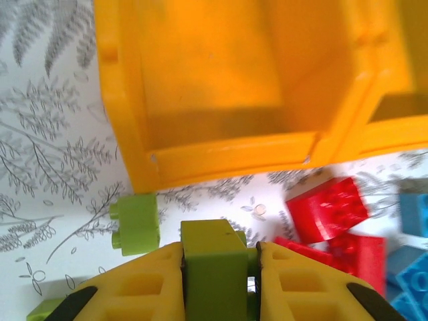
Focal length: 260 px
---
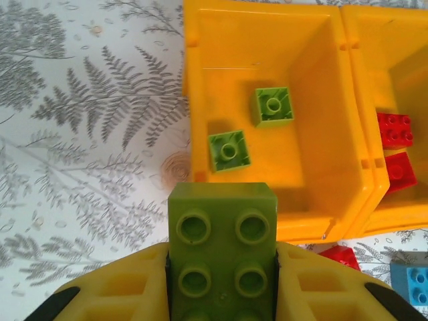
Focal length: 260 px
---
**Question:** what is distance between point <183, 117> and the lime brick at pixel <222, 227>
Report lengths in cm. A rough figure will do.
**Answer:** 18

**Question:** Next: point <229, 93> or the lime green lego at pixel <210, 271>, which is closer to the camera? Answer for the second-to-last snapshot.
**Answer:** lime green lego at pixel <210, 271>

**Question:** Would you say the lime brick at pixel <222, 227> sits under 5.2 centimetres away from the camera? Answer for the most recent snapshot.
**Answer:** No.

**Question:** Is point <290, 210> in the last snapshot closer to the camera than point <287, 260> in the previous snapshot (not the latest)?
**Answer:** No.

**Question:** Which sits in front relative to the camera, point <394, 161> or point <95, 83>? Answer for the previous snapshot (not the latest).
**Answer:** point <95, 83>

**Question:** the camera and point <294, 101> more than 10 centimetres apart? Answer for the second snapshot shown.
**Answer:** Yes.

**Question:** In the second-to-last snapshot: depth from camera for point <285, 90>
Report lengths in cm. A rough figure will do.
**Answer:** 19

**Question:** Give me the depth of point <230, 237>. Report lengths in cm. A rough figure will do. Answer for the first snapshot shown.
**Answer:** 9

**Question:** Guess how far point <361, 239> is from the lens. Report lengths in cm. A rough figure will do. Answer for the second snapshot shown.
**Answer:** 25

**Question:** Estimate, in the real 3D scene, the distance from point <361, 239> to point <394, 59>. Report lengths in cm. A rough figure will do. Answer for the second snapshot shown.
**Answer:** 19

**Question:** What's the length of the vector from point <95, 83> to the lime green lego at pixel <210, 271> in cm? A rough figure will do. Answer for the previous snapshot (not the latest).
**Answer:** 15

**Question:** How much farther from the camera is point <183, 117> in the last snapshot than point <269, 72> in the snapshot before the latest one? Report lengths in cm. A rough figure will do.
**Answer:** 5

